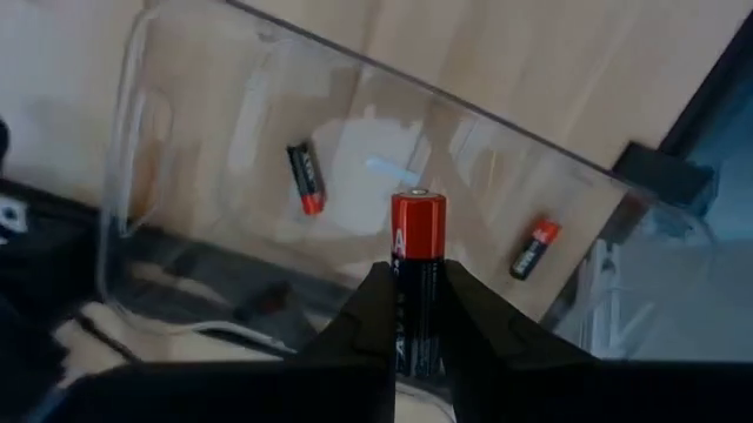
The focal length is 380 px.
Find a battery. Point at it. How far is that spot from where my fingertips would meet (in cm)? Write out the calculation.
Where the fingertips would meet: at (414, 281), depth ≈ 11.0 cm
Battery: at (419, 206), depth ≈ 9.0 cm
Ahead = object depth − fingertip depth = 9.0 − 11.0 = -2.0 cm
Right of the fingertips ≈ -0.1 cm
Down from the fingertips ≈ -2.1 cm
Distance = √(ahead² + right² + down²) = √((-2.0)² + (-0.1)² + (-2.1)²) = 2.9 cm
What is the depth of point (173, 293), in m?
0.29
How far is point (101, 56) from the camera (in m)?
0.24
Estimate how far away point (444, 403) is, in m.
0.32
